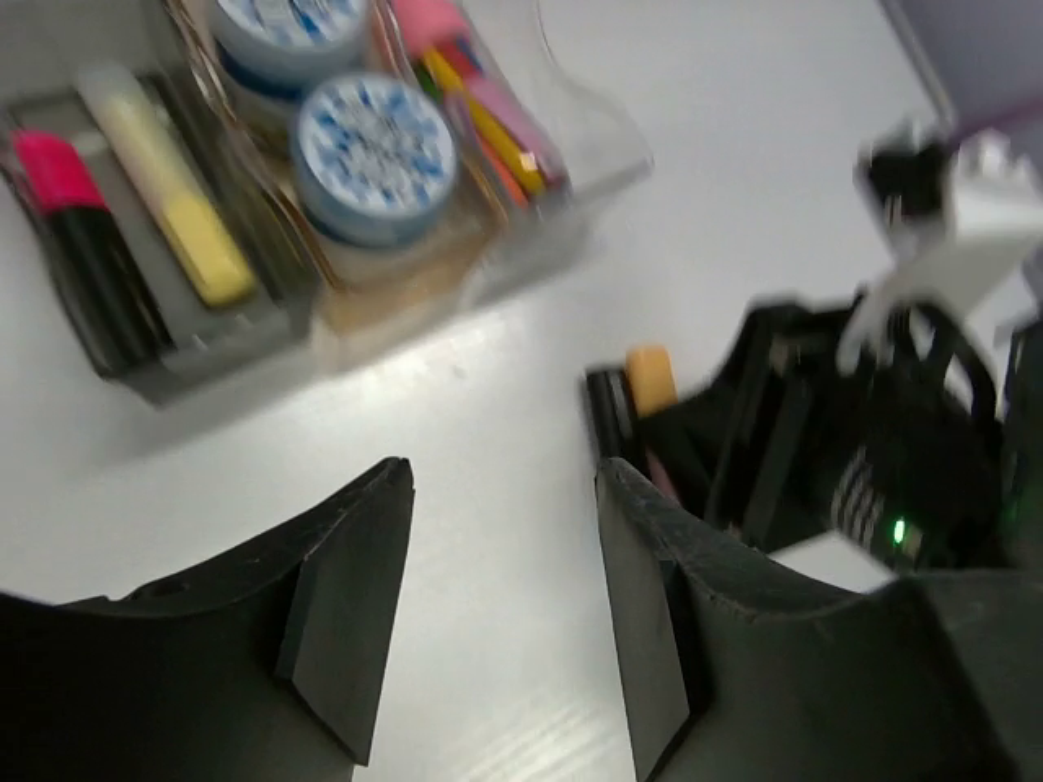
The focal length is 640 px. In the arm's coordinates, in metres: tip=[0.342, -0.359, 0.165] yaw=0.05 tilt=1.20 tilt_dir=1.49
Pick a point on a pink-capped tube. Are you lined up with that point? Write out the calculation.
Pink-capped tube: pixel (432, 25)
Spot straight below the gripper: (405, 526)
Offset right in the image ≈ -0.006 m (as if seen from straight overhead; perspective puts the point's pixel right of the landing spot)
Offset up in the image ≈ 0.231 m
Image right, in the arm's axes = (cos(yaw), sin(yaw)) = (cos(0.05), sin(0.05)) = (0.999, 0.050)
Image up, in the arm's axes = (-sin(yaw), cos(yaw)) = (-0.050, 0.999)
Move = offset right * image right + offset up * image up = -0.006 * (0.999, 0.050) + 0.231 * (-0.050, 0.999) = (-0.018, 0.230) m
Goal = tip + move = (0.342, -0.359) + (-0.018, 0.230) = (0.324, -0.129) m
Length of the move = sqrt((-0.018)^2 + 0.230^2) = 0.231 m
Lined up (within 0.02 m)? 0.231 >= 0.02, so no
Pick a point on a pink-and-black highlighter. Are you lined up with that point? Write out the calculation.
Pink-and-black highlighter: pixel (74, 245)
Spot straight below the gripper: (405, 526)
Offset right in the image ≈ -0.140 m
Offset up in the image ≈ 0.103 m
Image right, in the arm's axes = (cos(yaw), sin(yaw)) = (cos(0.05), sin(0.05)) = (0.999, 0.050)
Image up, in the arm's axes = (-sin(yaw), cos(yaw)) = (-0.050, 0.999)
Move = offset right * image right + offset up * image up = -0.140 * (0.999, 0.050) + 0.103 * (-0.050, 0.999) = (-0.145, 0.096) m
Goal = tip + move = (0.342, -0.359) + (-0.145, 0.096) = (0.197, -0.263) m
Length of the move = sqrt((-0.145)^2 + 0.096^2) = 0.174 m
Lined up (within 0.02 m)? 0.174 >= 0.02, so no
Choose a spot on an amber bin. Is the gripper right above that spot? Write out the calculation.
Amber bin: pixel (400, 277)
Spot straight below the gripper: (405, 526)
Offset right in the image ≈ -0.014 m
Offset up in the image ≈ 0.099 m
Image right, in the arm's axes = (cos(yaw), sin(yaw)) = (cos(0.05), sin(0.05)) = (0.999, 0.050)
Image up, in the arm's axes = (-sin(yaw), cos(yaw)) = (-0.050, 0.999)
Move = offset right * image right + offset up * image up = -0.014 * (0.999, 0.050) + 0.099 * (-0.050, 0.999) = (-0.019, 0.098) m
Goal = tip + move = (0.342, -0.359) + (-0.019, 0.098) = (0.323, -0.261) m
Length of the move = sqrt((-0.019)^2 + 0.098^2) = 0.100 m
Lined up (within 0.02 m)? 0.100 >= 0.02, so no
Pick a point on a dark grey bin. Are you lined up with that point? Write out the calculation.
Dark grey bin: pixel (181, 367)
Spot straight below the gripper: (405, 526)
Offset right in the image ≈ -0.092 m
Offset up in the image ≈ 0.054 m
Image right, in the arm's axes = (cos(yaw), sin(yaw)) = (cos(0.05), sin(0.05)) = (0.999, 0.050)
Image up, in the arm's axes = (-sin(yaw), cos(yaw)) = (-0.050, 0.999)
Move = offset right * image right + offset up * image up = -0.092 * (0.999, 0.050) + 0.054 * (-0.050, 0.999) = (-0.095, 0.049) m
Goal = tip + move = (0.342, -0.359) + (-0.095, 0.049) = (0.247, -0.310) m
Length of the move = sqrt((-0.095)^2 + 0.049^2) = 0.107 m
Lined up (within 0.02 m)? 0.107 >= 0.02, so no
